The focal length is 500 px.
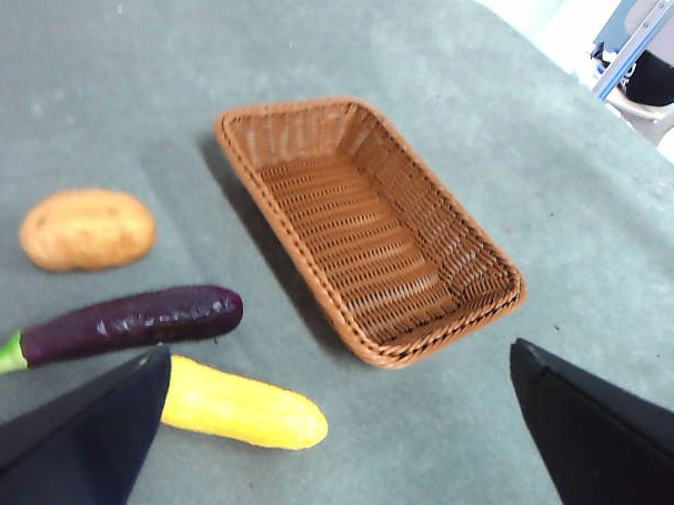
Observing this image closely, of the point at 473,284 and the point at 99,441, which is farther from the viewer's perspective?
the point at 473,284

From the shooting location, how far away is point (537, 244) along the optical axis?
0.609 meters

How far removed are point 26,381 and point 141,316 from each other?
8.4 cm

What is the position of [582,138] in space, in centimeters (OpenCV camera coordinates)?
(39.9, -18.6, 82.2)

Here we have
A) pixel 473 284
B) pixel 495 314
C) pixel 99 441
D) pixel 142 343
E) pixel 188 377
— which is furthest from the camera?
pixel 473 284

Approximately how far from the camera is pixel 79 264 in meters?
0.388

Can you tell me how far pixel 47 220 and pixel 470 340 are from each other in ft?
1.222

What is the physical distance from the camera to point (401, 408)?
414 mm

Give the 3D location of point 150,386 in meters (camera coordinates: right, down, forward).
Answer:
(-0.043, 0.031, 0.117)

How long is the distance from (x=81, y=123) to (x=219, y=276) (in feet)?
0.724

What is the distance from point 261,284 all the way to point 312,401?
11.5 cm

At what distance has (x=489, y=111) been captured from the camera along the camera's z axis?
78.2 centimetres

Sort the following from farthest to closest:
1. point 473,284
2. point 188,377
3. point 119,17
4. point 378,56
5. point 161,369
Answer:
point 378,56, point 119,17, point 473,284, point 188,377, point 161,369

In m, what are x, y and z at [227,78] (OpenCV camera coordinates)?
(-0.136, -0.215, 0.628)

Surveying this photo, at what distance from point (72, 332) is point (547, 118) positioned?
30.25 inches

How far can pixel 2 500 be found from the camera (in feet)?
0.243

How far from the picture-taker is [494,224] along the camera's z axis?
60.9 centimetres

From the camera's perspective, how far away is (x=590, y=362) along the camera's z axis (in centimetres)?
51.4

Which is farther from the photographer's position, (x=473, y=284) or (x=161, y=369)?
(x=473, y=284)

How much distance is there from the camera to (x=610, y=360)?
0.524 m

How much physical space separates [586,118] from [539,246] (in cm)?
39.9

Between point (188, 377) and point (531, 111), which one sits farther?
point (531, 111)

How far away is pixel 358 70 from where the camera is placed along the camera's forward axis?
2.421ft
